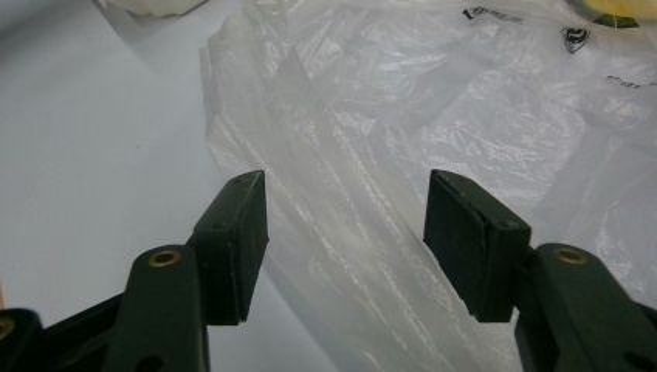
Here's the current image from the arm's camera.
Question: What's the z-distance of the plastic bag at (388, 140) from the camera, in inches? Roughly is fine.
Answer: 7

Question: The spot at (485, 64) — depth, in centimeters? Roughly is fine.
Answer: 19

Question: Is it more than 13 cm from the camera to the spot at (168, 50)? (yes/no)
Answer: Yes

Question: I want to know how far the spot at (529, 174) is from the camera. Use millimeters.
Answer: 157

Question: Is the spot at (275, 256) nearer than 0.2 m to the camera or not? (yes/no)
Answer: Yes

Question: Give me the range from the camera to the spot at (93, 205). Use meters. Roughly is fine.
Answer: 0.20

